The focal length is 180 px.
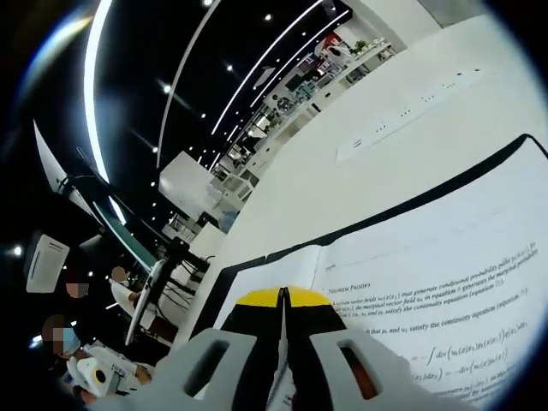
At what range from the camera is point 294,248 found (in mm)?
190

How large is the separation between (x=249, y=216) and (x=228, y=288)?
23.6cm

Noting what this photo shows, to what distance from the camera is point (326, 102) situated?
1.77m

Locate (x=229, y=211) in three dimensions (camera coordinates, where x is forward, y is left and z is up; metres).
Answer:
(4.031, 1.187, -0.050)

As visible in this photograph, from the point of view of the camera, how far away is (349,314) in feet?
0.28

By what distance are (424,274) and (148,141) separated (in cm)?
429.1

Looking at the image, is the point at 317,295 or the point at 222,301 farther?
the point at 222,301

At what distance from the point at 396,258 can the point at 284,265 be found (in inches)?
4.45

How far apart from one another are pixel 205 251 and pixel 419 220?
1.89 metres

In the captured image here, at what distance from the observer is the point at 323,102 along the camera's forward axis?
70.53 inches

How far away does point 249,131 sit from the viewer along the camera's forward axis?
5173 mm

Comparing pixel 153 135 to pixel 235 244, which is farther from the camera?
pixel 153 135

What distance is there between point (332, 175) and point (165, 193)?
5.12 meters

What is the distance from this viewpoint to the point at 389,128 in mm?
180

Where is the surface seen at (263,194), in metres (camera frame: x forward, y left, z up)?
(0.511, 0.050, 0.042)

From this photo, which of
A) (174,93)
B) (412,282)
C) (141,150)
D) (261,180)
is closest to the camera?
(412,282)

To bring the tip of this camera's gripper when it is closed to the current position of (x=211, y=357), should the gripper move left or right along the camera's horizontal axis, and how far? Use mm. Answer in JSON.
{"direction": "left", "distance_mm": 29}

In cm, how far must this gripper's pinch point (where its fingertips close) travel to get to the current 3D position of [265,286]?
5.8

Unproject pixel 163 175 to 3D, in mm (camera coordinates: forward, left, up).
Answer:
(3869, 2978, 861)

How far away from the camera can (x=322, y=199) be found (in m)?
0.21

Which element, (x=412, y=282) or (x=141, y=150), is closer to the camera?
(x=412, y=282)

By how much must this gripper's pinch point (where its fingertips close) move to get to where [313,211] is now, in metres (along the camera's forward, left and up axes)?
(0.085, -0.035, 0.059)

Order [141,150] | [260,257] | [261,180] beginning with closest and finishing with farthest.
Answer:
1. [260,257]
2. [261,180]
3. [141,150]

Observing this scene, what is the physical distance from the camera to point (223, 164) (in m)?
5.12

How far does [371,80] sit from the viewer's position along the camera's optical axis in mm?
419

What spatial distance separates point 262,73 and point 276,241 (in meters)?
6.36

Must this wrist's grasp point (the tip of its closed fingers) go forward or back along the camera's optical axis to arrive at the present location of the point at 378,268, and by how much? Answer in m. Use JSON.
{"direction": "back", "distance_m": 0.037}
